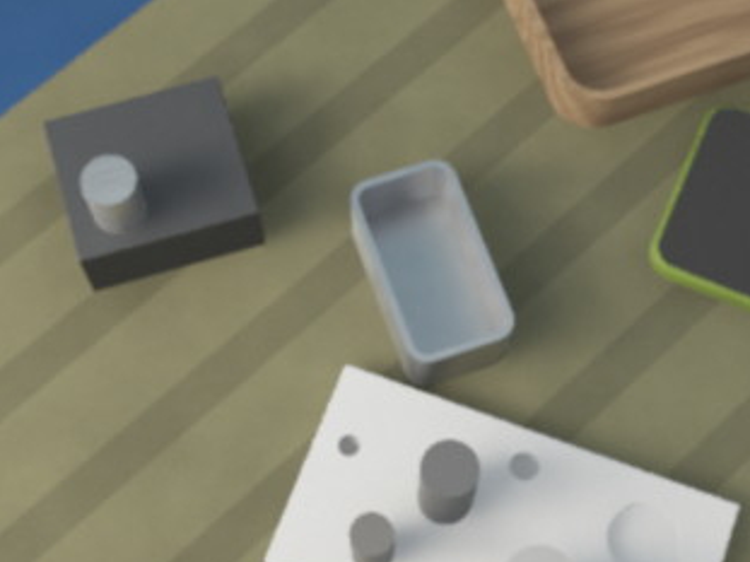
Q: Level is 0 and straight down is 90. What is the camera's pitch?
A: 66°
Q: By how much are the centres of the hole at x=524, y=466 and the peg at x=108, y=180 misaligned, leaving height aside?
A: 16.4 cm
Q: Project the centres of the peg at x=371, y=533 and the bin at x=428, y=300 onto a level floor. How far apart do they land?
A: 10.1 cm
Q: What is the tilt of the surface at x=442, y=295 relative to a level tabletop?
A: 0°
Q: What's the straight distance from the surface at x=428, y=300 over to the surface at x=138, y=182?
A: 10.9 cm
